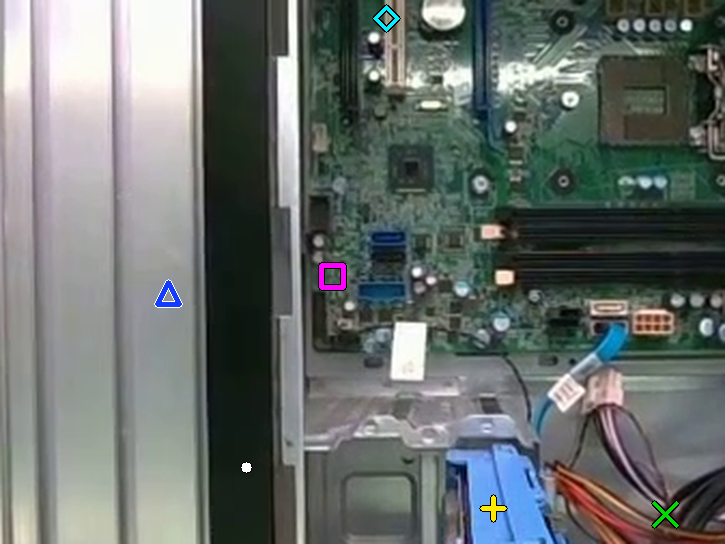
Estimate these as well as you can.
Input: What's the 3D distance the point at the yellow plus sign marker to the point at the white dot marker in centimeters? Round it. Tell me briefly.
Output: I'd say 10 cm.
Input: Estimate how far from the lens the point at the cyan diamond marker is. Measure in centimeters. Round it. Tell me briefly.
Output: Somewhere near 40 cm.
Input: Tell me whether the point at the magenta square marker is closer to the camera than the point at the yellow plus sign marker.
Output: No.
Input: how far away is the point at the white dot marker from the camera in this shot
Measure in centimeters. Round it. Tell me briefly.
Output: Roughly 25 cm from the viewpoint.
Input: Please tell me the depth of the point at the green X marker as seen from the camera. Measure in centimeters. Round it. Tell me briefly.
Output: I'd estimate 35 cm.
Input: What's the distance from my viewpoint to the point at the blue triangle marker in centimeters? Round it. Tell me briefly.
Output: 43 cm.
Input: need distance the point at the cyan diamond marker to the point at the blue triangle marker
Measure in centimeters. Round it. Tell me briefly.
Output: 17 cm or so.
